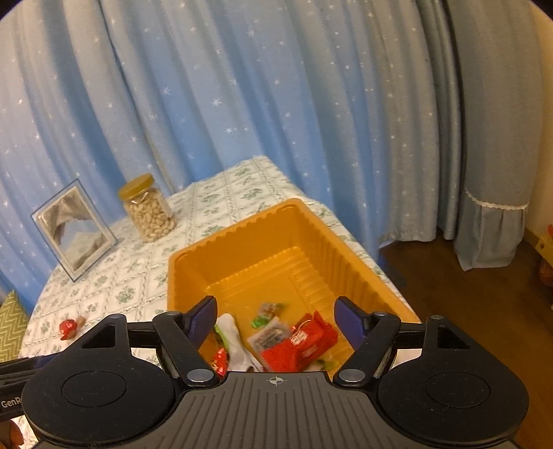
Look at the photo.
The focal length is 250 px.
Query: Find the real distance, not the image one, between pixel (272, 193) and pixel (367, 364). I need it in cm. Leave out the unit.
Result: 49.7
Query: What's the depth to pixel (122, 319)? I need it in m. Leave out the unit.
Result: 0.079
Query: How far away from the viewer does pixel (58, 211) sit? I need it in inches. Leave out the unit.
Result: 19.2
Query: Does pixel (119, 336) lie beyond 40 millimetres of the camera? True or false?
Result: true
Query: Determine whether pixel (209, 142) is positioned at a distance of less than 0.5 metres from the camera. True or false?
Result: false
